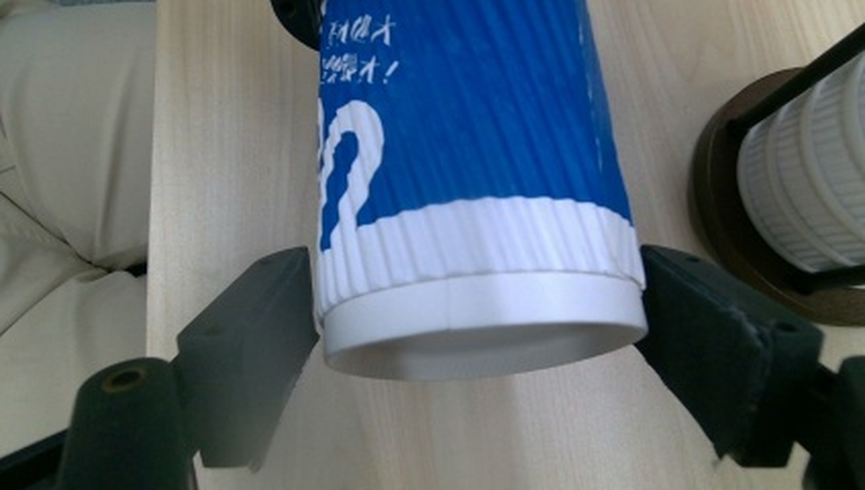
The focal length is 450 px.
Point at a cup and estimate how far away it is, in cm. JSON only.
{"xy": [482, 280], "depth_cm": 5.8}
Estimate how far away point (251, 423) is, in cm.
6.9
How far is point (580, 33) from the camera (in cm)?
7.9
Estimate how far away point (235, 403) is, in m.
0.07
